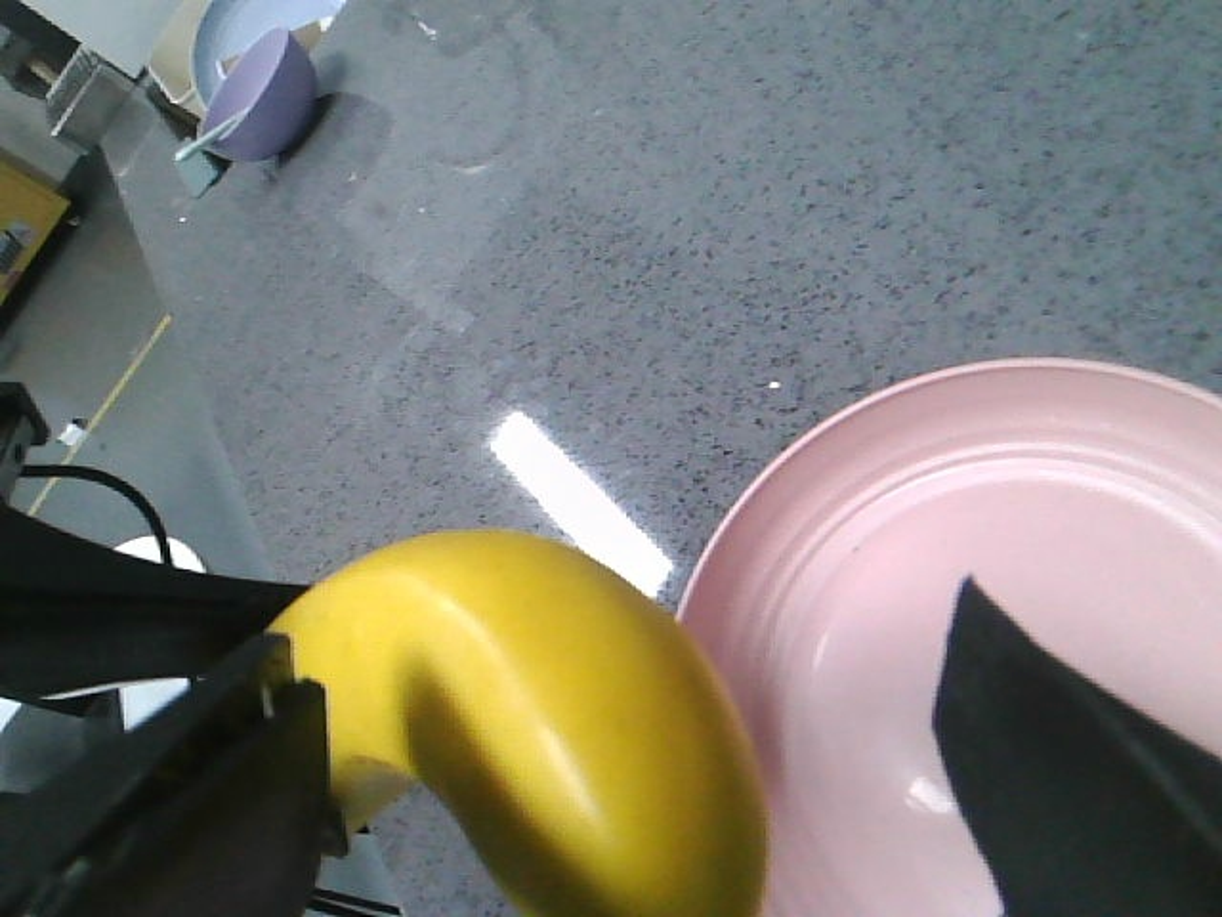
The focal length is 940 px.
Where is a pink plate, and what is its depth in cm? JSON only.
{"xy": [1058, 482], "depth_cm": 27.1}
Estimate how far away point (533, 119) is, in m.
0.59
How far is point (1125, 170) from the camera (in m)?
0.31
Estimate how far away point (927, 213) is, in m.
0.36
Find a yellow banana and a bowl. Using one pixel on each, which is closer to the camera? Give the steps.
Yellow banana: pixel (489, 667), depth ~ 11.4 cm
Bowl: pixel (273, 81), depth ~ 81.4 cm
Compare the depths: 11.4 < 81.4
Closer: yellow banana
